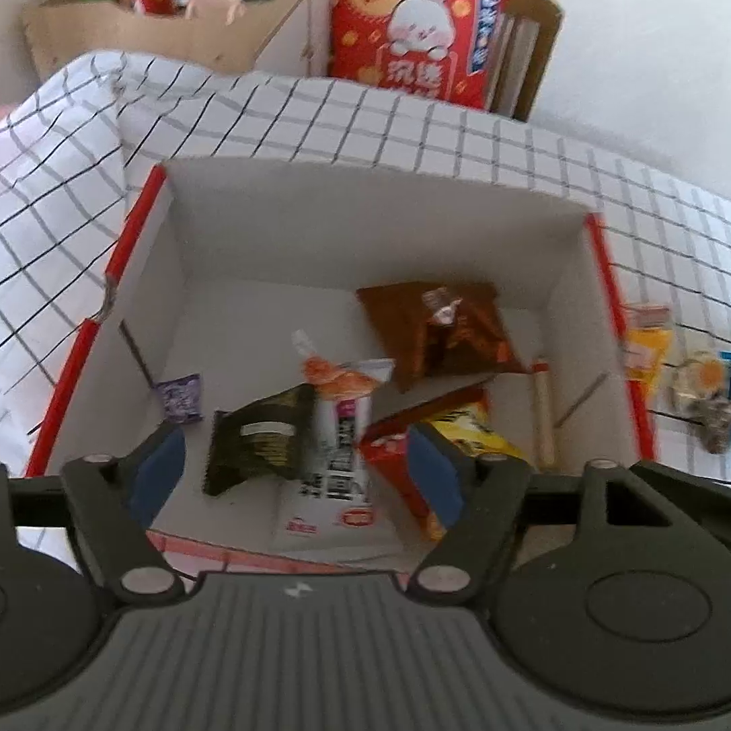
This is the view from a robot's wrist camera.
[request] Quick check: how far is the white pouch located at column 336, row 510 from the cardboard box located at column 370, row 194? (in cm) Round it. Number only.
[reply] 18
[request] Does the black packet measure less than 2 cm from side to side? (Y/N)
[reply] N
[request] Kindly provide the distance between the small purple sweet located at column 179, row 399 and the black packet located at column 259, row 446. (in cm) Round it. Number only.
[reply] 8
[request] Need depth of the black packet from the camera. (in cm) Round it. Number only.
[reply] 25
